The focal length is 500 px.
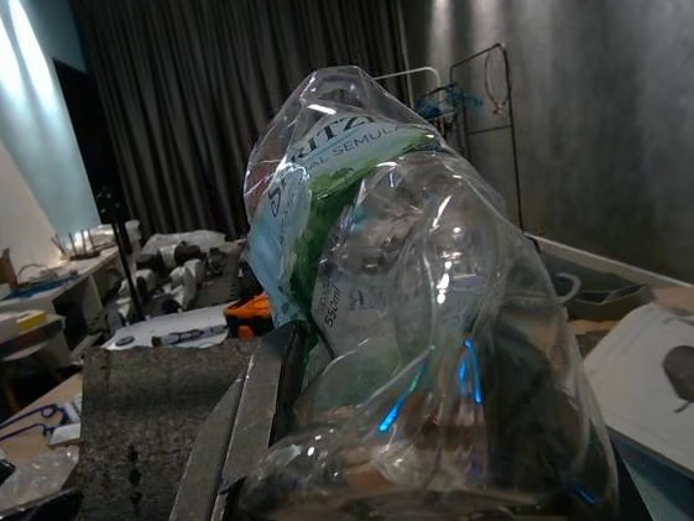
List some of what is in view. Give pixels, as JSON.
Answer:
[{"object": "bottle", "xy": [411, 342]}]

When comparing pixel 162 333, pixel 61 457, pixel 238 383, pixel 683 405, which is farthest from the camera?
pixel 162 333

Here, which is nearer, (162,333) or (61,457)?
(61,457)

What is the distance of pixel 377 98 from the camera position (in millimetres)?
135

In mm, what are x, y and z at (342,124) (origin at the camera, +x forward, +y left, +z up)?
(116, 1, 31)

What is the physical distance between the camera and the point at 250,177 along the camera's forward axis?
14.4 centimetres

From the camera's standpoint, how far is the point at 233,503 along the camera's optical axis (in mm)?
63

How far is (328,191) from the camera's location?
0.103 m

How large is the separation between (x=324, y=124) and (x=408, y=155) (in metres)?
0.029

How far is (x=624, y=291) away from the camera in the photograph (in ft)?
2.073

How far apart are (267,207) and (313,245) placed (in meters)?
0.026

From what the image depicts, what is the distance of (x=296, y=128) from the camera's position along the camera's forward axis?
0.132 metres

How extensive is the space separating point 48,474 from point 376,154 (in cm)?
45.7

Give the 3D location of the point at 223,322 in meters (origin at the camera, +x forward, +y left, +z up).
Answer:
(0.820, 0.201, -0.101)

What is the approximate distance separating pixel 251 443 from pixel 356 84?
0.106m

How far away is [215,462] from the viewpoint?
68mm

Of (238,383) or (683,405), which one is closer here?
(238,383)

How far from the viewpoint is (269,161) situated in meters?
0.136
